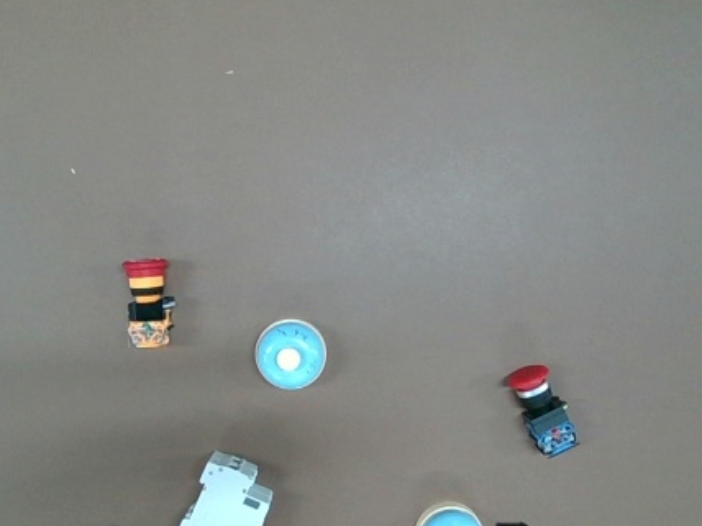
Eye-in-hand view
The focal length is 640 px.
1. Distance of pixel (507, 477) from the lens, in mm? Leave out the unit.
586
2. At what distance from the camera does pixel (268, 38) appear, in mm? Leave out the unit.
580
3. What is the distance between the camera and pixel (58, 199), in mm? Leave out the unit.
575
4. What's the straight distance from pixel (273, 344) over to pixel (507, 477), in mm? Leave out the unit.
255
